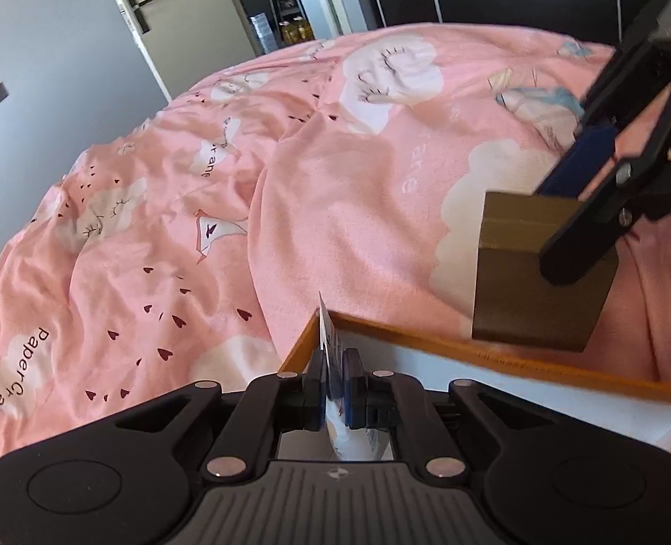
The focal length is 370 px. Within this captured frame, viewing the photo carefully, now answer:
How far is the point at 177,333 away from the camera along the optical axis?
0.318 m

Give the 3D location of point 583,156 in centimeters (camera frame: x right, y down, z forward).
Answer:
(11.3, -5.3, 13.7)

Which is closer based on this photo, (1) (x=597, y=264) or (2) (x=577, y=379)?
(1) (x=597, y=264)

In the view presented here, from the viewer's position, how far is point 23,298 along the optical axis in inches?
16.95

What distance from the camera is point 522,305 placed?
141 mm

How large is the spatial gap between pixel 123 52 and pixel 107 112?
1.122 ft

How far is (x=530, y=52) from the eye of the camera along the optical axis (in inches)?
20.95

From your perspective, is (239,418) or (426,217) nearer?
(239,418)

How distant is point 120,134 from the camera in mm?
1663

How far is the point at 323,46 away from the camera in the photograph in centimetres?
83.8

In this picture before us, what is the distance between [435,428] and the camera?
0.242 feet

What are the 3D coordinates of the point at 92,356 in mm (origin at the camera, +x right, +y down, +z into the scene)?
(-283, 99, 362)

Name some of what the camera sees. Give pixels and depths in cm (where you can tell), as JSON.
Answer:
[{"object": "gold box", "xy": [531, 281], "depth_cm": 13.2}, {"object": "door", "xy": [182, 18], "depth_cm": 165.6}, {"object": "orange-rimmed box", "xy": [519, 387]}]

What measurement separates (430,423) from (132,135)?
119.9cm

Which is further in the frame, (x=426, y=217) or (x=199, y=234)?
(x=199, y=234)

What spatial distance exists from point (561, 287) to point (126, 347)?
40.1cm

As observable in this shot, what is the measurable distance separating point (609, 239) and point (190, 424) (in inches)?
5.26

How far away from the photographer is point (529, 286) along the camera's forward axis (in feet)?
0.439
